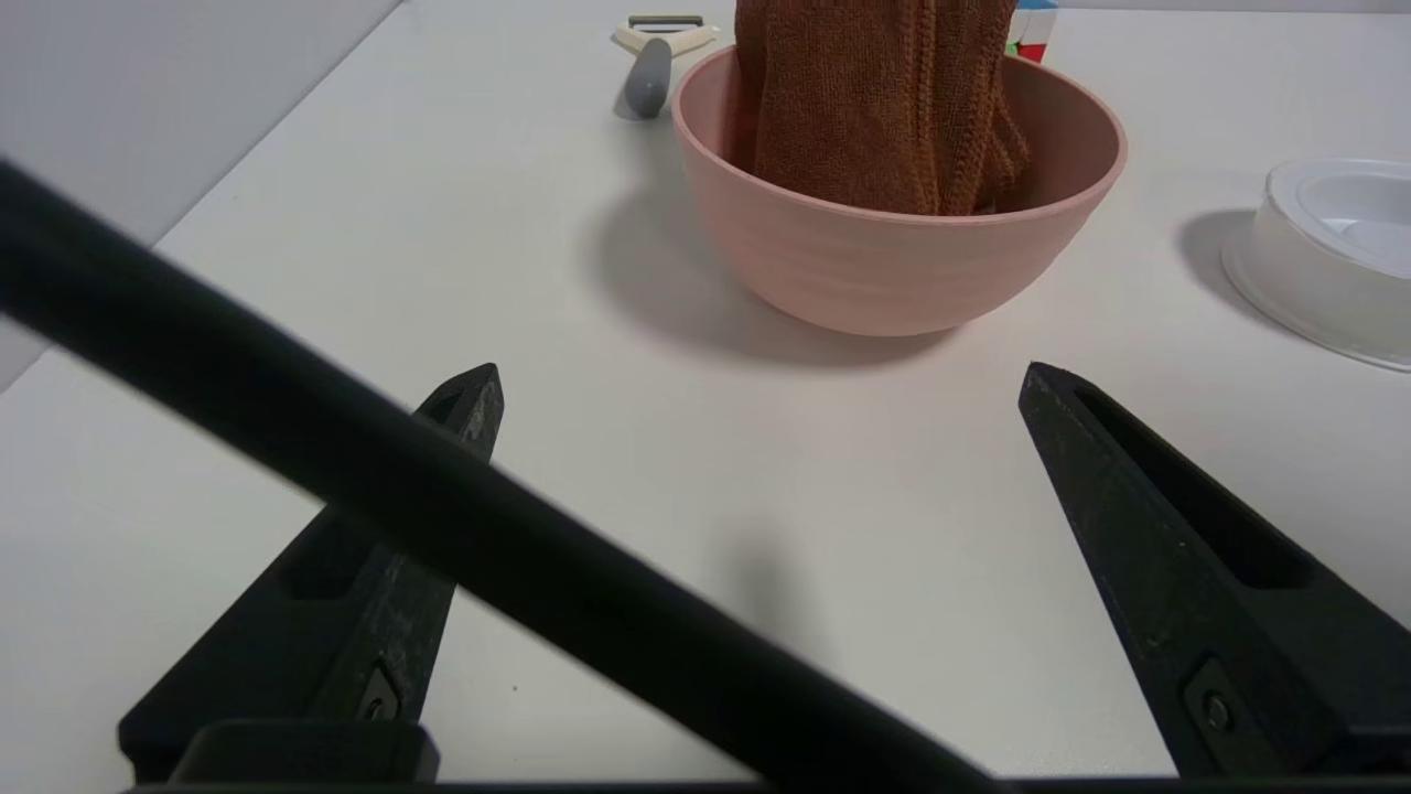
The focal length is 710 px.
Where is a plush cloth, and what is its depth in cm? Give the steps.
Location: (874, 111)
Endpoints: (741, 107), (1006, 107)
Size in the image = 1006 - 741 = 265 px
Physical size ≈ 9.8 cm
Distance = focal length * physical size / size in the image = 710 * 9.8 / 265 = 26.3 cm
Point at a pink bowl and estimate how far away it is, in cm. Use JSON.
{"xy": [879, 274], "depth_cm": 20.5}
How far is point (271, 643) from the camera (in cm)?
6.8
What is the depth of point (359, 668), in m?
0.070
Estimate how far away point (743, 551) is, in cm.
20.2
